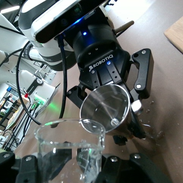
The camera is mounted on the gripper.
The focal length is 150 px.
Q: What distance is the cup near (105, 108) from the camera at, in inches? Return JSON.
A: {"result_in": 6.3}
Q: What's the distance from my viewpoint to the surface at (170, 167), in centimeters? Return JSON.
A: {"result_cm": 17.6}
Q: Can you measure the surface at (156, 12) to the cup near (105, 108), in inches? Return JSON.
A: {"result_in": 18.0}
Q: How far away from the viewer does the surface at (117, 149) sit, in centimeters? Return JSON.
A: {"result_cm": 25.5}
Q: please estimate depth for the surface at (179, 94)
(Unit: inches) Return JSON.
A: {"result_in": 8.9}
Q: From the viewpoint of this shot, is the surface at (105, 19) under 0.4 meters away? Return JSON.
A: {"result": true}
